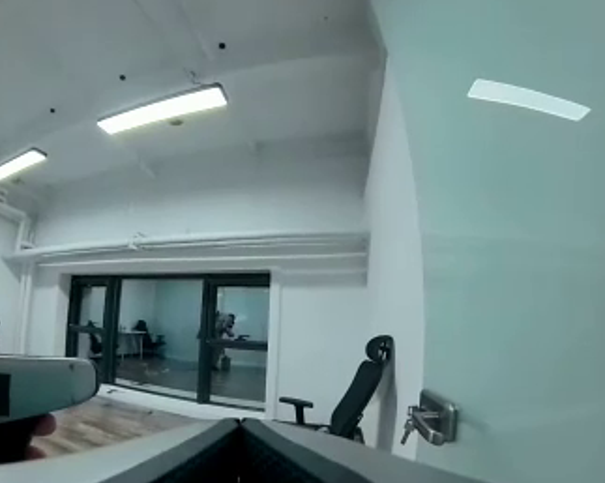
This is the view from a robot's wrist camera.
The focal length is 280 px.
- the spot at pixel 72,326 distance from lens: 3.214 m
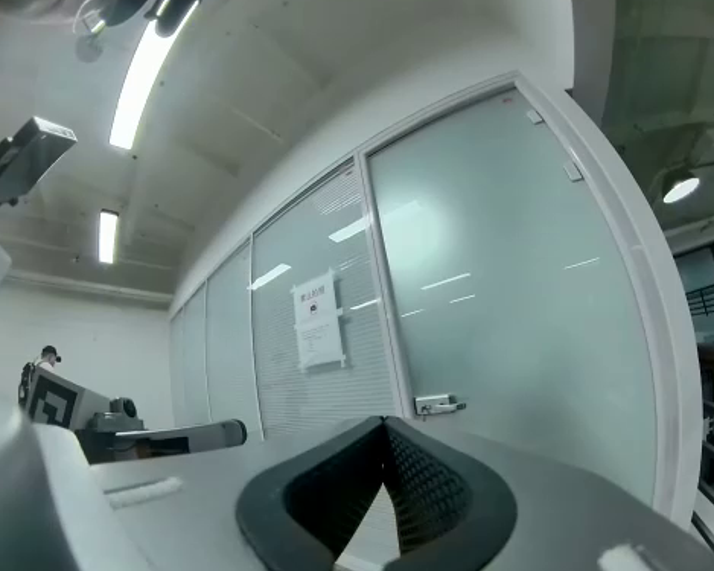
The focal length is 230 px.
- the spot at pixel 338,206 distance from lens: 1.262 m
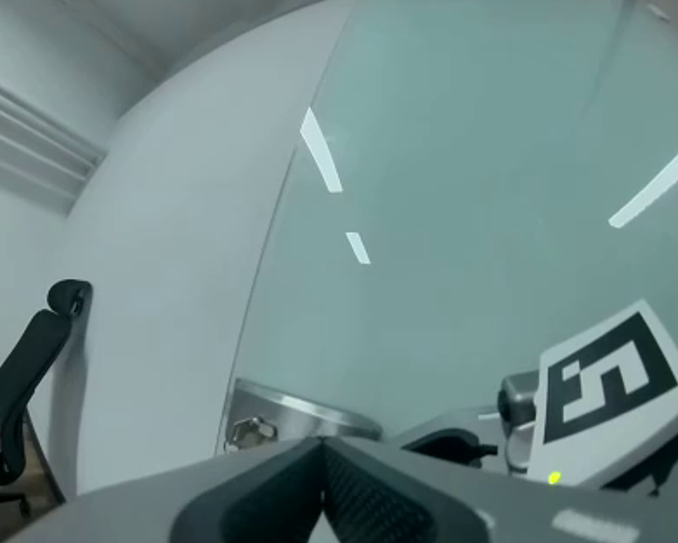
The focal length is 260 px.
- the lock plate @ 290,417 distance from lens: 0.216 m
